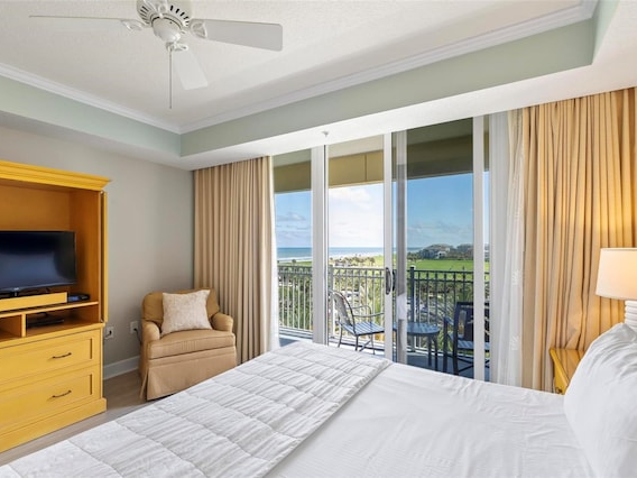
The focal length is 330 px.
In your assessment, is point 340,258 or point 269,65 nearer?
point 269,65

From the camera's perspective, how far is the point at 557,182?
7.36 ft

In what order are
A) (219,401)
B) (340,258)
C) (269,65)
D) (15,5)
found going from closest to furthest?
(219,401) → (15,5) → (269,65) → (340,258)

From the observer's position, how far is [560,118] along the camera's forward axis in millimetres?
2243

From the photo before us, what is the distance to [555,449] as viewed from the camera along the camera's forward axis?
1.10 metres

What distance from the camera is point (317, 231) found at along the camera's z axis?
3450 mm

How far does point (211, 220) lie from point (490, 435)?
3.62m

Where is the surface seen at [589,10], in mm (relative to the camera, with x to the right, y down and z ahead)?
(1417, -1194, 1722)

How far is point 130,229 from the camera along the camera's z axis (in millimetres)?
3651

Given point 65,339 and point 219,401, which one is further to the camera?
point 65,339

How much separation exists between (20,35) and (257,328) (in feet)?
9.77

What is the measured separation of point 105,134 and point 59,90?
43cm

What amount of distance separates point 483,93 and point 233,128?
85.5 inches

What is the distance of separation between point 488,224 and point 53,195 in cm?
373

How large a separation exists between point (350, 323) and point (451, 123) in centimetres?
201

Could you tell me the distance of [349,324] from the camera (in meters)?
3.26

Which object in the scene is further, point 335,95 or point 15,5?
point 335,95

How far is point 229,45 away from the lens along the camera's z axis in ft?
7.02

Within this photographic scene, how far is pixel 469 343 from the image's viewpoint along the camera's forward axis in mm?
2694

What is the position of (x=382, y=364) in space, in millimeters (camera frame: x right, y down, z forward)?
(370, 716, 1906)

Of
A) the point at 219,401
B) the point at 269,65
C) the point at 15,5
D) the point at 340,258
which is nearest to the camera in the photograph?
the point at 219,401

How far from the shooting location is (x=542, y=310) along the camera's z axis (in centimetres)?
227

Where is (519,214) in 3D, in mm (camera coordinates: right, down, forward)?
(1441, -173, 2364)
